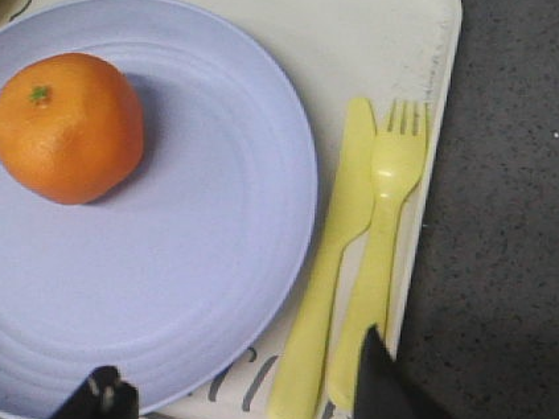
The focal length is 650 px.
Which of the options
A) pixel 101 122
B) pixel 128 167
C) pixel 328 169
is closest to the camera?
pixel 101 122

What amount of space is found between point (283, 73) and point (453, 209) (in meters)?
0.106

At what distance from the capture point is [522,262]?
314mm

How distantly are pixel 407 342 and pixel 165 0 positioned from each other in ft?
0.703

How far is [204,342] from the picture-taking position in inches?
11.96

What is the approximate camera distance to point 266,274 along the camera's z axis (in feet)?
1.011

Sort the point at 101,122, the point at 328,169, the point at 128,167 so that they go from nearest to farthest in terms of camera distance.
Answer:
the point at 101,122
the point at 128,167
the point at 328,169

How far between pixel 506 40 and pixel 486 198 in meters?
0.087

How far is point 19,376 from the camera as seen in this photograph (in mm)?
303

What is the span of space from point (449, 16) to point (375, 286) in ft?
0.481

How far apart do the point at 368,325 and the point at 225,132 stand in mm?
125

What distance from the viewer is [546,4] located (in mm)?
354

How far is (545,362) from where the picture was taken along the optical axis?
0.980ft

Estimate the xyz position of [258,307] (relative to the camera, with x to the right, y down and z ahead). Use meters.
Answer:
(-0.010, 0.045, 0.297)

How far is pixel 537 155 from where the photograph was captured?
1.080 ft

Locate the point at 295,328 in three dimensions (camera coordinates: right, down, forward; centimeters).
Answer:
(0.7, 5.6, 30.5)

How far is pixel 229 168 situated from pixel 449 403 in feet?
0.507

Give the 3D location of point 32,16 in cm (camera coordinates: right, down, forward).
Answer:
(-13.3, -10.4, 34.7)

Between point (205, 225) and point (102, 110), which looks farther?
point (205, 225)

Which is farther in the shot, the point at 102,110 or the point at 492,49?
the point at 492,49

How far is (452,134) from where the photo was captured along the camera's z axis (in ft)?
1.103

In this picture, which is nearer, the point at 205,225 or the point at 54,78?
the point at 54,78

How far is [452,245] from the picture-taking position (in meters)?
0.319
